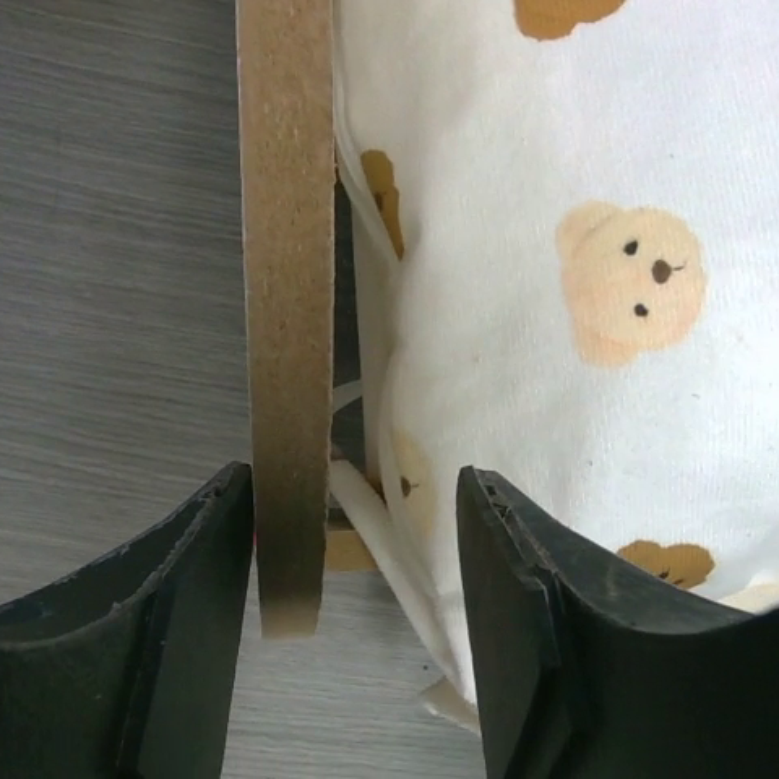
Operator: In 3D, how far are the fingertips from the cream bear-print ruffled cushion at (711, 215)? Give it in inches. Reply in plain English.
Robot: The cream bear-print ruffled cushion is located 4.1 inches from the end effector's fingertips.
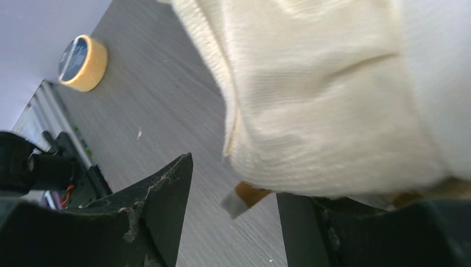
Operator: In 3D, how far are the fingertips from the cork-coloured tape roll at (84, 60)? Give it in inches. Reply in plain English.
Robot: The cork-coloured tape roll at (84, 60) is located 17.2 inches from the end effector's fingertips.
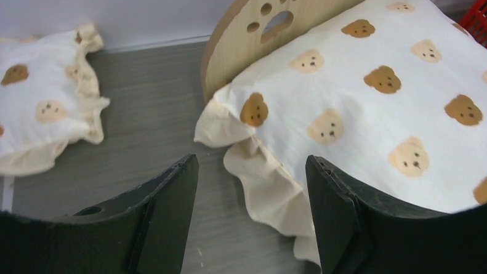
Operator: In 3D, how far are the fingertips from the paw-print cutout at (285, 20)? Give it in inches. Reply in plain English.
Robot: The paw-print cutout at (285, 20) is located 9.6 inches from the end effector's fingertips.
